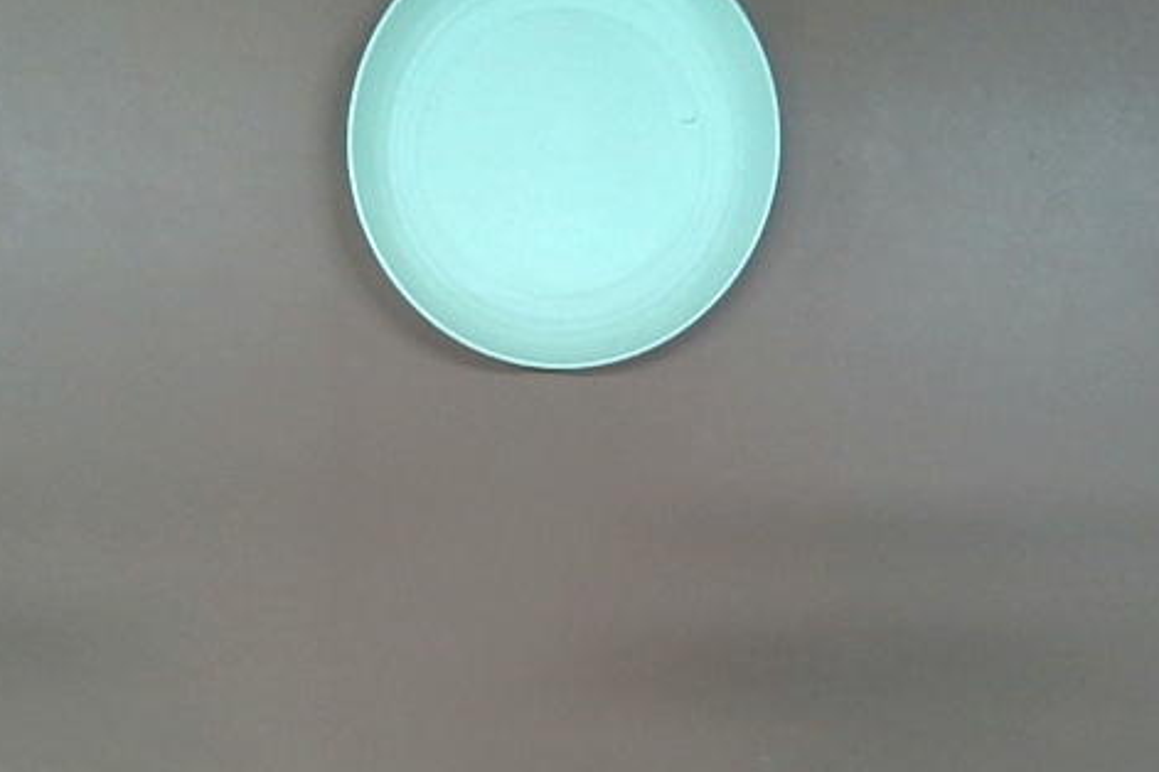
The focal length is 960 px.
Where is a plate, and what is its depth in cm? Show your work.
Pixel: (562, 121)
Opposite edges: (348, 141), (778, 141)
Size in the image = 778 - 348 = 430 px
Physical size ~ 22.4 cm
Depth = focal length * physical size / size in the image = 960 * 22.4 / 430 = 50.0 cm
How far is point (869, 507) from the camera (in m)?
0.57
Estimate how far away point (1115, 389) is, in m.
0.55
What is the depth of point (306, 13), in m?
0.50
